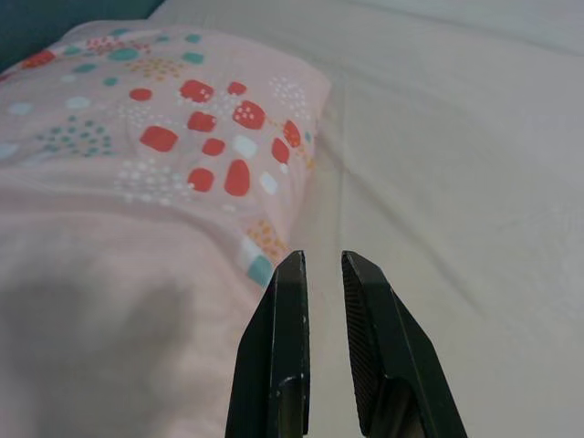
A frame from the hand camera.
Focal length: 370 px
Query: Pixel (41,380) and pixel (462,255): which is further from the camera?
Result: pixel (462,255)
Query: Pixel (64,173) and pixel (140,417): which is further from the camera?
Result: pixel (64,173)
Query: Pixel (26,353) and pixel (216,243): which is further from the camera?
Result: pixel (216,243)
